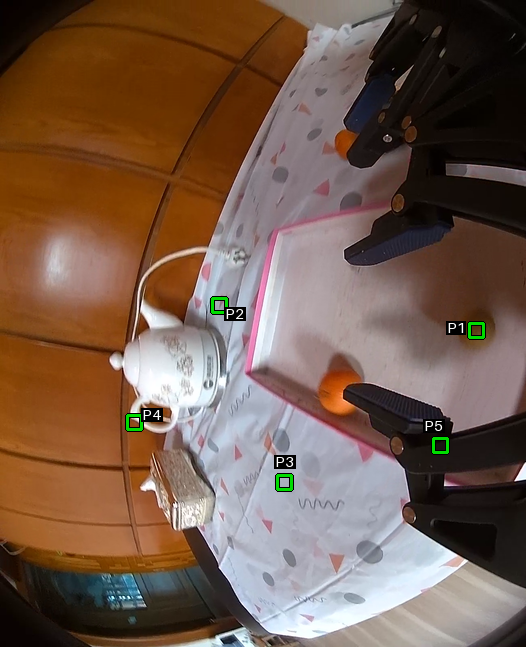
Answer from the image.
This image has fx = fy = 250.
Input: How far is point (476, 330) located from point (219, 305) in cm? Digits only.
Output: 42.1
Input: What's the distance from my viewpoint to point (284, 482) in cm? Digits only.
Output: 26.3
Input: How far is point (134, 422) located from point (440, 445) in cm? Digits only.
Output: 66.5
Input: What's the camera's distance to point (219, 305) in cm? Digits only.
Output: 46.3
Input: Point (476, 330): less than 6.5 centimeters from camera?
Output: Nope.
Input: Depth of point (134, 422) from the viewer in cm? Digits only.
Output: 52.1
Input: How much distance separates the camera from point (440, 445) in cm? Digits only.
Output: 5.4
